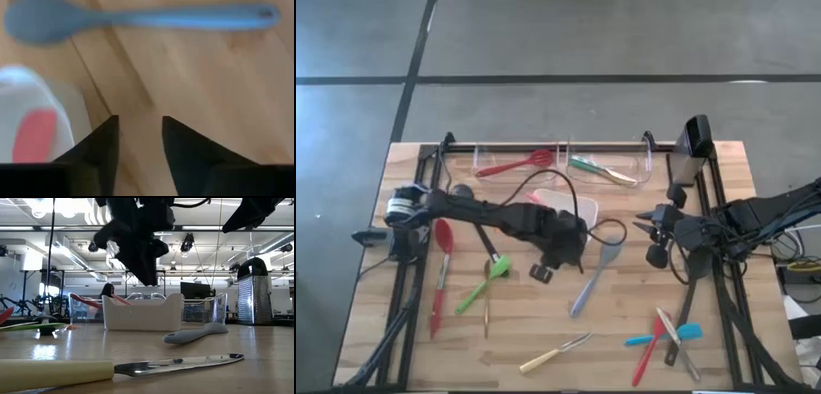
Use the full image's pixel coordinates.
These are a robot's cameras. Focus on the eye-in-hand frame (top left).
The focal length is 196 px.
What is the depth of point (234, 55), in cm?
18.3
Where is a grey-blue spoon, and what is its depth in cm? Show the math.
Position in the image: (139, 16)
Opposite edges: (4, 19), (280, 19)
Size in the image = 280 - 4 = 276 px
Physical size ≈ 27.8 cm
Depth = focal length × physical size / size in the image = 196 × 27.8 / 276 = 19.7 cm
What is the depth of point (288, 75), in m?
0.177
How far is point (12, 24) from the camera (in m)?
0.215
